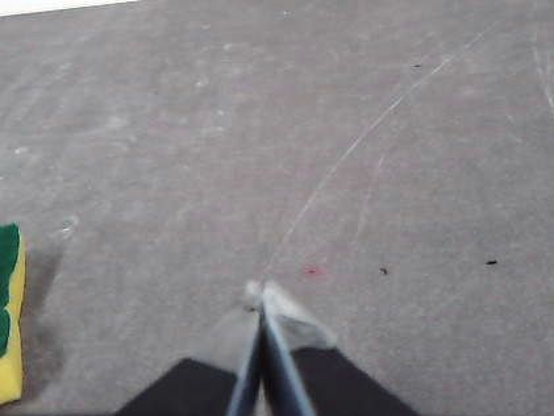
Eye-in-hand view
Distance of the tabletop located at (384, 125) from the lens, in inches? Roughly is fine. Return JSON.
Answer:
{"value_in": 17}
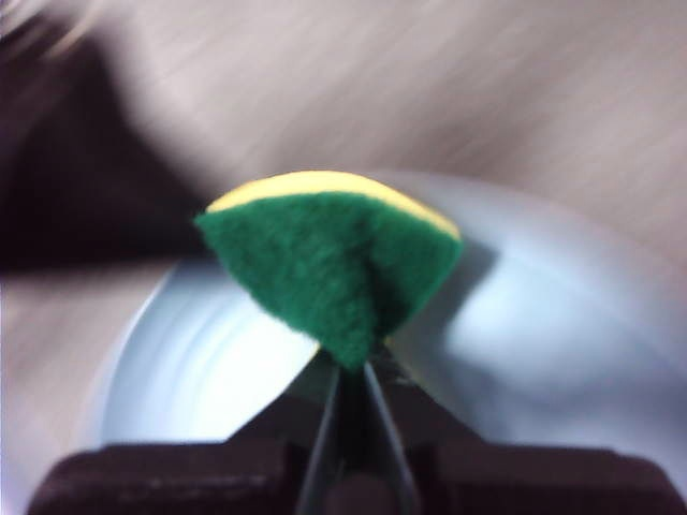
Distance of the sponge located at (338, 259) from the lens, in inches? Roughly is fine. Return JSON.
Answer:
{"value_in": 5}
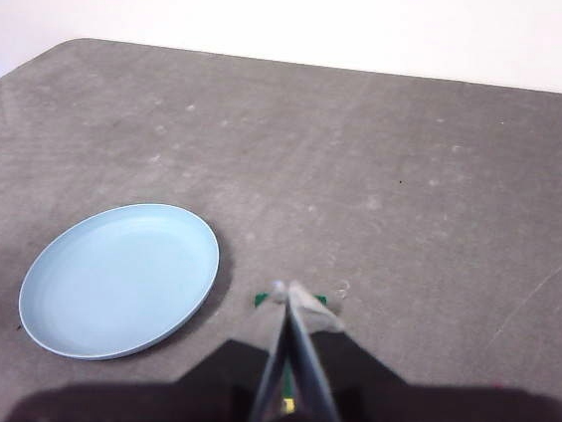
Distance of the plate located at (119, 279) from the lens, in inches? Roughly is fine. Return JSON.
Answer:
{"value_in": 19}
